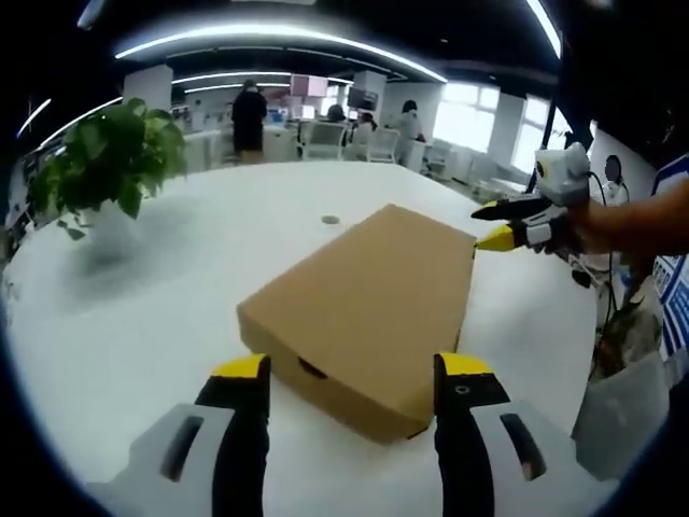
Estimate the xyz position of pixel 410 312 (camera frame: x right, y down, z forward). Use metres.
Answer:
(0.046, 0.045, 0.175)

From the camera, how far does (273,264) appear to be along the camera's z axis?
0.340 m

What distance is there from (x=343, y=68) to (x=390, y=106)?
175.5cm

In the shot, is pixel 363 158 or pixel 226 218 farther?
pixel 363 158

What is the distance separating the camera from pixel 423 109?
15.500 feet

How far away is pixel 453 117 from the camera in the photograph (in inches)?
165.70

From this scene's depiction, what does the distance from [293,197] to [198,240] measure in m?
0.285

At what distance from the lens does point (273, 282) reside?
18.0 cm

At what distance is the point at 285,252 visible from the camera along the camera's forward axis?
0.371 m

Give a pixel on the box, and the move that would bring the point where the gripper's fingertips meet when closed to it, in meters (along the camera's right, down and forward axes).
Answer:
(370,307), offset (0.017, -0.011, 0.050)

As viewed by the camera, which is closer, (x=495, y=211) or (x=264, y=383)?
(x=264, y=383)

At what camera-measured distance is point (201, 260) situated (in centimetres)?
31.7

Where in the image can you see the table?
[140, 323]

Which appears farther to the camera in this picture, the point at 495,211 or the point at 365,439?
the point at 495,211

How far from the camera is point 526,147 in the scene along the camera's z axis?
3099mm

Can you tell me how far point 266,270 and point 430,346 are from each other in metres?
0.260

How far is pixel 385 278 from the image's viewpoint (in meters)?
0.207

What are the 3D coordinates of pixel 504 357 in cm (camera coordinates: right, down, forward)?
(20.9, 13.8, 24.1)

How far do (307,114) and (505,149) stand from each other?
12.636ft
